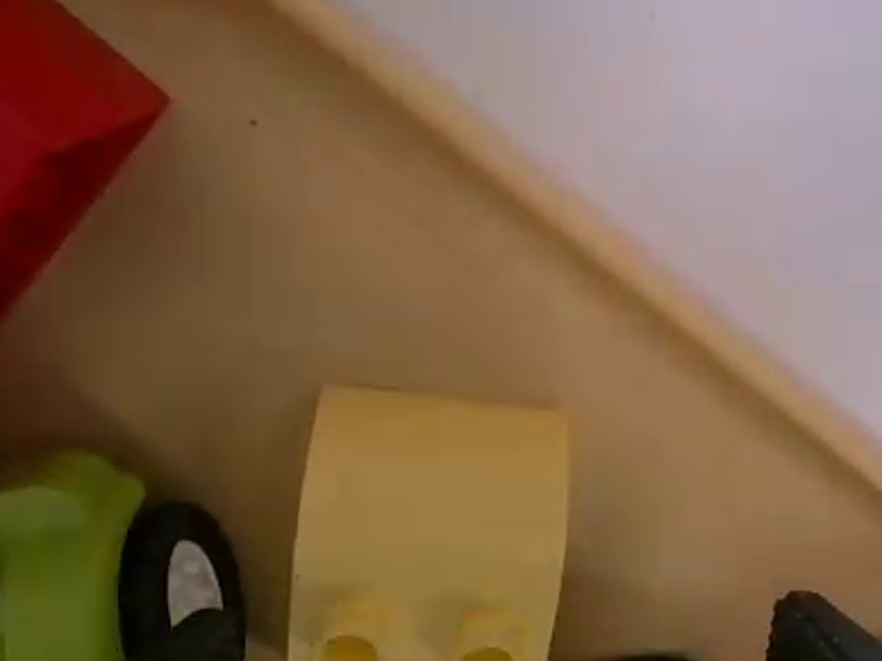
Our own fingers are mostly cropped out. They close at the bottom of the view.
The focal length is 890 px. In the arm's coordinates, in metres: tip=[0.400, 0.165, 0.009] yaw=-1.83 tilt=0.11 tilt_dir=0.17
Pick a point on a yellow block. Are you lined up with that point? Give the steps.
Yellow block: pixel (433, 539)
Going straight down, the gripper lands at: (510, 576)
Gap right in the picture ≈ -0.009 m
Gap up in the picture ≈ 0.006 m
Picture right, in the arm's axes = (cos(yaw), sin(yaw)) = (cos(-1.83), sin(-1.83)) = (-0.256, -0.967)
Picture up, in the arm's axes = (-sin(yaw), cos(yaw)) = (0.967, -0.256)
Move = gap right × picture right + gap up × picture up = -0.009 × (-0.256, -0.967) + 0.006 × (0.967, -0.256) = (0.008, 0.007) m
Target = tip + move = (0.400, 0.165) + (0.008, 0.007) = (0.408, 0.172) m
Distance to move = √(0.008² + 0.007²) = 0.011 m
Lined up (within 0.02 m)? 0.011 < 0.02, so yes
